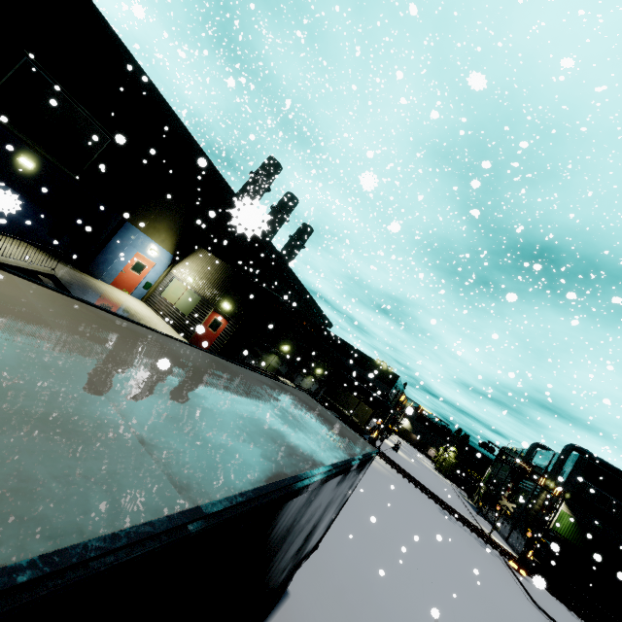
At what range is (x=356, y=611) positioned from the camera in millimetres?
8711

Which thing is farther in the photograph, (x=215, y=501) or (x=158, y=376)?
(x=158, y=376)

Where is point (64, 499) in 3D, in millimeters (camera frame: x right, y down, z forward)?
(-854, 652, 1078)

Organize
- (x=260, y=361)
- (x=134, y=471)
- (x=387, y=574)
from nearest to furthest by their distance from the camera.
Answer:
(x=134, y=471)
(x=387, y=574)
(x=260, y=361)

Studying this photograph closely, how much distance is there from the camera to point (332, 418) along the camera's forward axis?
26.8 ft

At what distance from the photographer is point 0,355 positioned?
1557 millimetres

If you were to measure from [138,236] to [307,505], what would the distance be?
60.4 ft

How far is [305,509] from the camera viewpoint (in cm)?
366

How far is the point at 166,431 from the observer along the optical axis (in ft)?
6.41

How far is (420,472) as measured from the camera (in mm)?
57906

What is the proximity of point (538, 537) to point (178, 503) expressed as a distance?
1691 inches

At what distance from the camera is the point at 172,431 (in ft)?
6.57

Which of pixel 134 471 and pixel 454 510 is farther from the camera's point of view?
pixel 454 510

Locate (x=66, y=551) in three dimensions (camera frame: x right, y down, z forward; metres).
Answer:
(-0.71, 0.70, 0.90)

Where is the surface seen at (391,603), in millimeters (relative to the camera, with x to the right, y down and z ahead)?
(2663, 9699, 10328)

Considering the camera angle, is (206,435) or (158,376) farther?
(158,376)

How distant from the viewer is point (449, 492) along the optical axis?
6106cm

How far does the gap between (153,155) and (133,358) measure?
1776cm

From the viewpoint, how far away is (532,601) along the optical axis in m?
23.4

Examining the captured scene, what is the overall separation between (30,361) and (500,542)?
5476 centimetres

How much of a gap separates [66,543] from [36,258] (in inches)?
597

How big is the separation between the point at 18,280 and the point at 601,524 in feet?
185

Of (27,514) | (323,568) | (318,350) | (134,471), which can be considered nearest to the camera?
(27,514)
